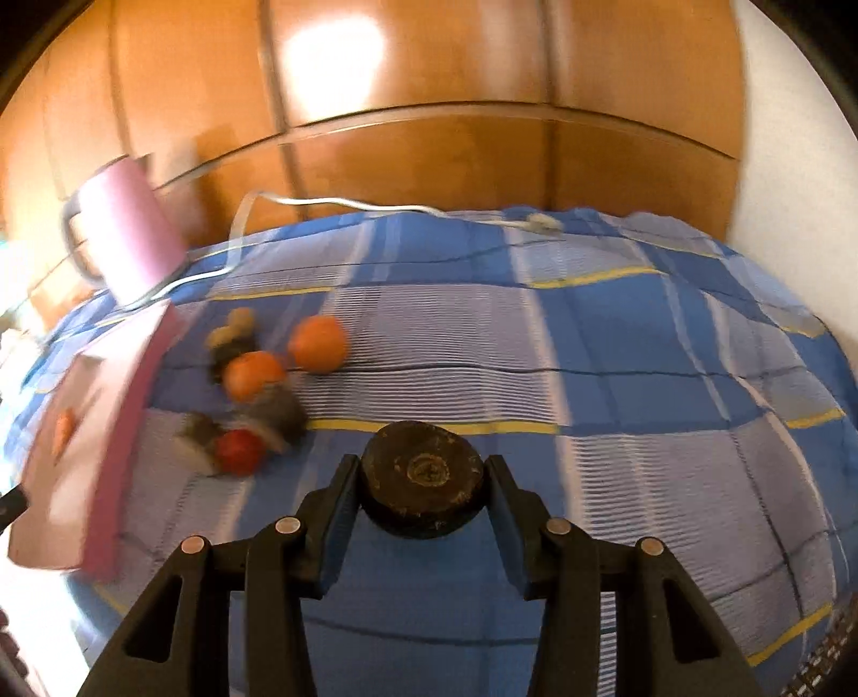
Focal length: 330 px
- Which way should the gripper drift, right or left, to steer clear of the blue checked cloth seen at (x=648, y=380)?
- left
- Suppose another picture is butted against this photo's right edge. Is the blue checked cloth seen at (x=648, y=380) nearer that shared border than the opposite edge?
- yes
